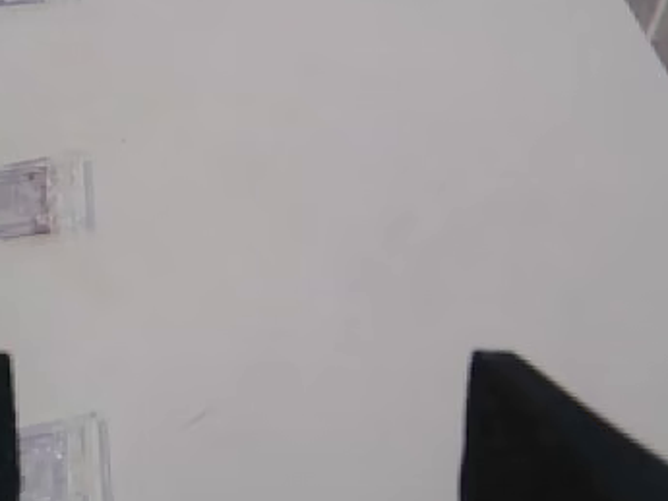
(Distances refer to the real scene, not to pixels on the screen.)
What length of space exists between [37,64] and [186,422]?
7.96 inches

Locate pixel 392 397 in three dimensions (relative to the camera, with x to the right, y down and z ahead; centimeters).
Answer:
(2.1, 5.3, 34.8)

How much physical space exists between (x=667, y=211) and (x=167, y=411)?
0.723ft

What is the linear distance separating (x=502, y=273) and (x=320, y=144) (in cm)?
9.8

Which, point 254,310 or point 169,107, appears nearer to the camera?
point 254,310

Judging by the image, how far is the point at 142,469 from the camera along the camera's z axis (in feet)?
1.066

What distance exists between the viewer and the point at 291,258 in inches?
15.01

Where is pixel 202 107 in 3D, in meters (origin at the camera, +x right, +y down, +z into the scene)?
(-0.060, -0.066, 0.428)

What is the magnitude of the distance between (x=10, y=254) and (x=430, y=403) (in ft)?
0.577

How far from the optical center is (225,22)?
0.463 m

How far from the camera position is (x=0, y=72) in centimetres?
43.3

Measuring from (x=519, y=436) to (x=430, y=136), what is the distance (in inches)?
13.02

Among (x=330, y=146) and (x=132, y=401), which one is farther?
(x=330, y=146)

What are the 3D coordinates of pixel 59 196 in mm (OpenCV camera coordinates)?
(-117, -23, 393)

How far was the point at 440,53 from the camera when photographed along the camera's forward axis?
0.458m

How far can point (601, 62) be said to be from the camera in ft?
1.508

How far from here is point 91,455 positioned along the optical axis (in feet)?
1.071

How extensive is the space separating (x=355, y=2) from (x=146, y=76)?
115 millimetres

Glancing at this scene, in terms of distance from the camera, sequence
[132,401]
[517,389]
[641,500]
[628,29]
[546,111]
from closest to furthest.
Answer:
[641,500], [517,389], [132,401], [546,111], [628,29]

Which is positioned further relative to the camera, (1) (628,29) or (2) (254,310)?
(1) (628,29)

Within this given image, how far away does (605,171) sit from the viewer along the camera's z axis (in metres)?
0.419

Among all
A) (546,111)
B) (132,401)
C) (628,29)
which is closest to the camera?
(132,401)

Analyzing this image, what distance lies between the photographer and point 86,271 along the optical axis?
37.1cm
